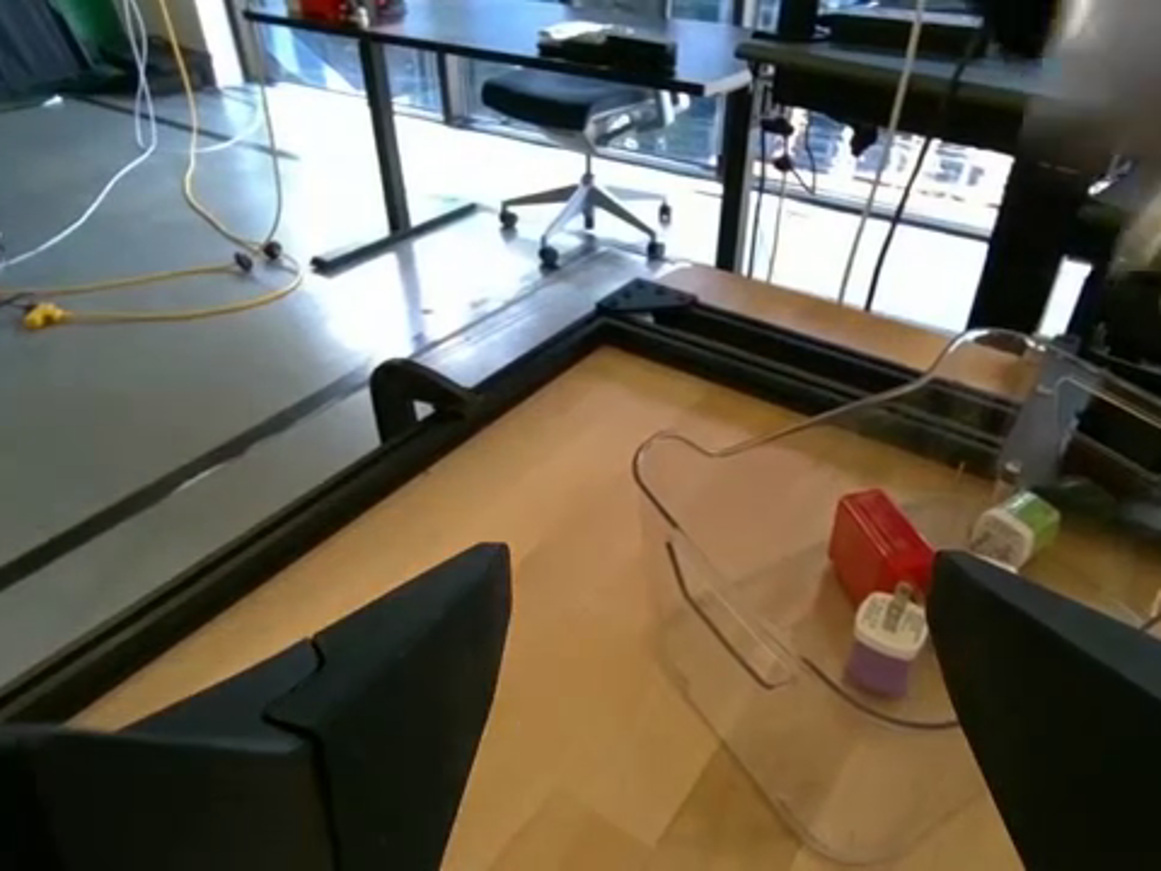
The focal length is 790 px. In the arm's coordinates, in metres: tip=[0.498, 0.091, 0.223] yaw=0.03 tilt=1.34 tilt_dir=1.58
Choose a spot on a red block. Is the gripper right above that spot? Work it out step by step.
Red block: at (881, 552)
Going straight down, the gripper lands: below the image
Offset right in the image ≈ 0.114 m
Offset up in the image ≈ 0.204 m
Image right, in the arm's axes = (cos(yaw), sin(yaw)) = (cos(0.03), sin(0.03)) = (1.000, 0.030)
Image up, in the arm's axes = (-sin(yaw), cos(yaw)) = (-0.030, 1.000)
Move = offset right × image right + offset up × image up = 0.114 × (1.000, 0.030) + 0.204 × (-0.030, 1.000) = (0.108, 0.207) m
Goal = tip + move = (0.498, 0.091) + (0.108, 0.207) = (0.606, 0.298) m
Length of the move = √(0.108² + 0.207²) = 0.233 m
Lined up (within 0.02 m)? 0.233 ≥ 0.02, so no
